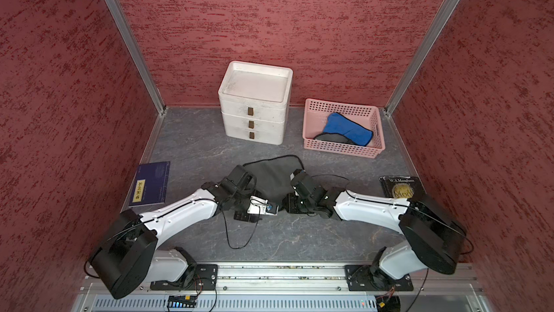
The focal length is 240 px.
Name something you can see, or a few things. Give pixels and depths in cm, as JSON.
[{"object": "blue grey dishcloth", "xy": [338, 128], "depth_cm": 114.1}, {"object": "purple book", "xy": [151, 188], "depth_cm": 93.8}, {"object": "white three-drawer storage unit", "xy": [255, 97], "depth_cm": 92.7}]
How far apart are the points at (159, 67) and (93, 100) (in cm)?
36.6
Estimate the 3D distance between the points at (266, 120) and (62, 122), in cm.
64.6
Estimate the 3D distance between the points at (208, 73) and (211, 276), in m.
0.81
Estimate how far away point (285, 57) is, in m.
1.04
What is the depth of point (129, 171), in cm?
99.8
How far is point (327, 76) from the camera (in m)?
1.12
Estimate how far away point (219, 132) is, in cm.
112.7
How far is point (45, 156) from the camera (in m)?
0.61
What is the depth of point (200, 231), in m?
0.85
